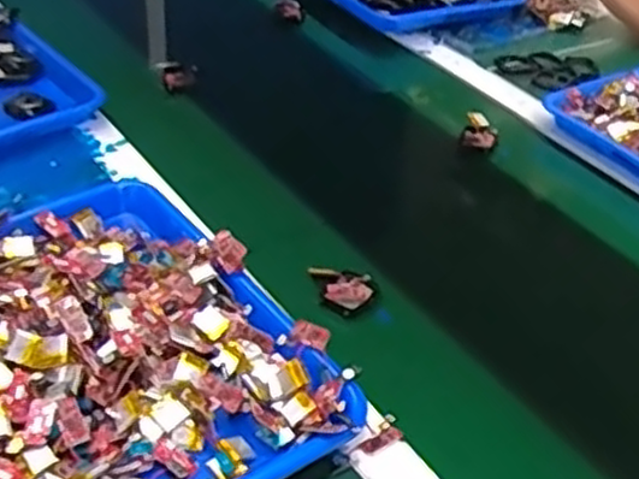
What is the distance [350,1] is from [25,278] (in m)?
0.617

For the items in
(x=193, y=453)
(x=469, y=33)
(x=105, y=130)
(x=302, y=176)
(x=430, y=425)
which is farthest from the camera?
(x=302, y=176)

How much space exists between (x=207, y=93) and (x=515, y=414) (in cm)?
66.0

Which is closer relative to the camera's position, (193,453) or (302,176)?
(193,453)

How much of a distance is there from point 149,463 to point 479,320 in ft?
3.281

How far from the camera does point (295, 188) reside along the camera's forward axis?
1319 mm

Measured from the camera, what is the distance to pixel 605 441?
135.8 centimetres

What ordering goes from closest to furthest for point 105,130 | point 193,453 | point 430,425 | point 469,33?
point 193,453 < point 430,425 < point 105,130 < point 469,33

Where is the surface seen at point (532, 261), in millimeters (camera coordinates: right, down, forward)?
(351, 37, 1408)

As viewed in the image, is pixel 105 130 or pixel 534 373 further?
pixel 534 373

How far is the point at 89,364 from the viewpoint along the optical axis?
53.9 centimetres

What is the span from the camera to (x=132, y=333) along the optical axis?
0.573 metres

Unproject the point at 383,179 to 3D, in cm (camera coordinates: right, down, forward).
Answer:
(10.2, -9.5, 137.5)

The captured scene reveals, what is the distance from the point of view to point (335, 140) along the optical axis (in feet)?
4.159

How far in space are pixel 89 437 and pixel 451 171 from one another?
944 mm

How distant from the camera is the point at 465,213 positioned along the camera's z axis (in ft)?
4.601

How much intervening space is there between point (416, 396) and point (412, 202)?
749mm

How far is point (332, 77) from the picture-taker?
3.844ft

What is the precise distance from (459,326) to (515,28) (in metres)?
0.543

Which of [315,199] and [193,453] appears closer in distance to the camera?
[193,453]

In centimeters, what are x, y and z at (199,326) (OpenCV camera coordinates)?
(-8.4, 6.1, 61.0)

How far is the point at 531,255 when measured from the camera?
1.405m

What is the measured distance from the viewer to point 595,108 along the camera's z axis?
2.964 ft
